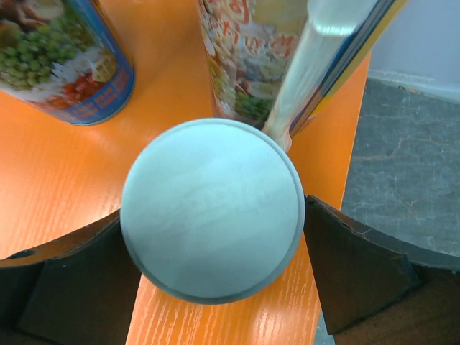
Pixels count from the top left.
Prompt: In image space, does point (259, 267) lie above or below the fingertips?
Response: Below

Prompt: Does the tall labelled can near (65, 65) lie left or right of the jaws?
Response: Left

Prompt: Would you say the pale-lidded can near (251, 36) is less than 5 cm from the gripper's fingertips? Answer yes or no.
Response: No

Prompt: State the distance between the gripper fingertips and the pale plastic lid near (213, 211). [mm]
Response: 52 mm

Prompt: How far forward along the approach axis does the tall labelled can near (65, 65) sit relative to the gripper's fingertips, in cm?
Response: 4 cm

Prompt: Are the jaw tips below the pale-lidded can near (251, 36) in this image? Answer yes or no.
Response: Yes

